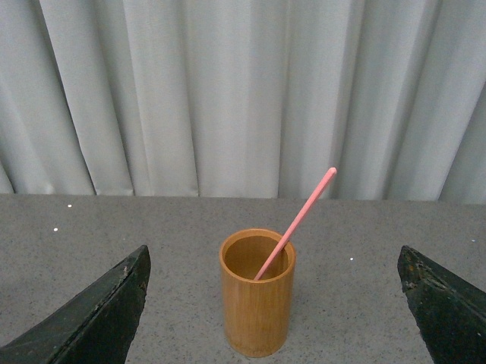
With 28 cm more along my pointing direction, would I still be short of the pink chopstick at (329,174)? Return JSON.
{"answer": false}
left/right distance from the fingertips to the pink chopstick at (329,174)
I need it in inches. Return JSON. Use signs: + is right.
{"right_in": 3.0}
